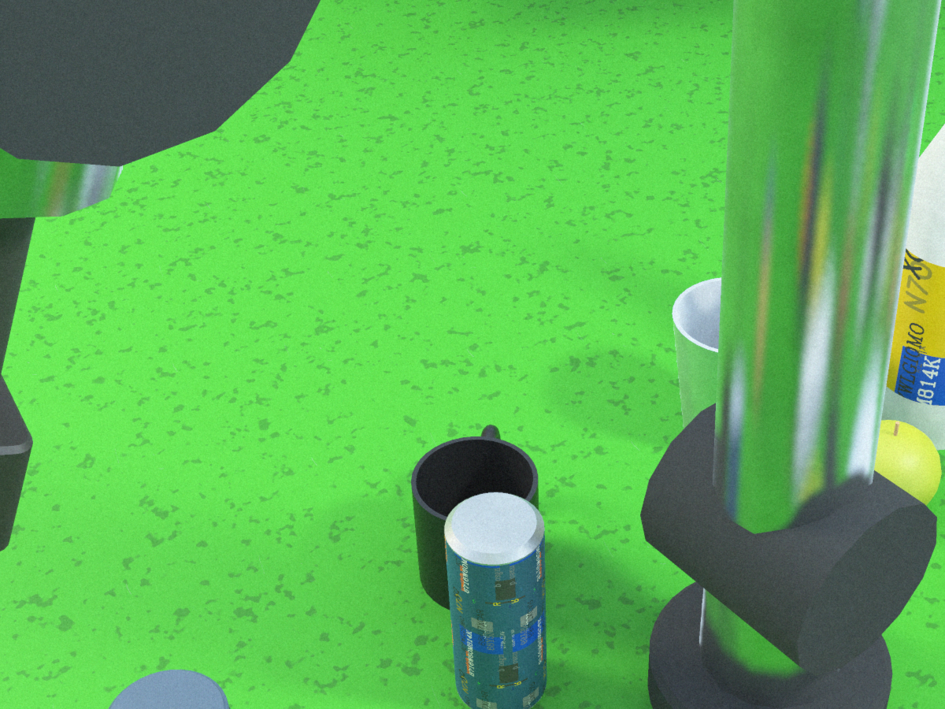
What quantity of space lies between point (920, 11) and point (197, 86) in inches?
12.88

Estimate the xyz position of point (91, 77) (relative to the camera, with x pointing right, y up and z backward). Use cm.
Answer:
(-7.7, 5.6, -29.6)

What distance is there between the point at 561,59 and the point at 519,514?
0.78 metres

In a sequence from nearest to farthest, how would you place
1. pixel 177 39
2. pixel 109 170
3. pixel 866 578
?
1. pixel 177 39
2. pixel 109 170
3. pixel 866 578

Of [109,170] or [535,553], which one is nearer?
[109,170]

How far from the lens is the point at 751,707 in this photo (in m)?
0.80

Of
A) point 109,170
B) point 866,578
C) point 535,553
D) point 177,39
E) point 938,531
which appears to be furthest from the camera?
point 938,531

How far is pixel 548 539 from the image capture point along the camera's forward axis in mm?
947

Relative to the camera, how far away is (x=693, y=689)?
0.81 m

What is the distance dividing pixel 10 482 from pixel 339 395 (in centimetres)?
68.2

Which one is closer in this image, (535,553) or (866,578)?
(866,578)

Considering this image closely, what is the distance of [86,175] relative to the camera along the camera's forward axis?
0.34m

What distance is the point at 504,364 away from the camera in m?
1.09

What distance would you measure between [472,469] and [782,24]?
0.44 m

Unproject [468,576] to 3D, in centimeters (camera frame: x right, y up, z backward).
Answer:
(-0.2, -11.6, -76.7)

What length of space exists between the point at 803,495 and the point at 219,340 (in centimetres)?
56.2

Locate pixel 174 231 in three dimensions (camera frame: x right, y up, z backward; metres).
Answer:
(-0.253, 0.105, -1.247)

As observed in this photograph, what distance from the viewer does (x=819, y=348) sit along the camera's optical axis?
24.95 inches

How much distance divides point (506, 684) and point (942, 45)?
91.6 centimetres

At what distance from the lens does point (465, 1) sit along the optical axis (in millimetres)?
1572

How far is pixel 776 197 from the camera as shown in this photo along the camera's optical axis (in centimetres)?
59.2

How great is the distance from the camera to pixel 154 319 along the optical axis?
115.0 centimetres
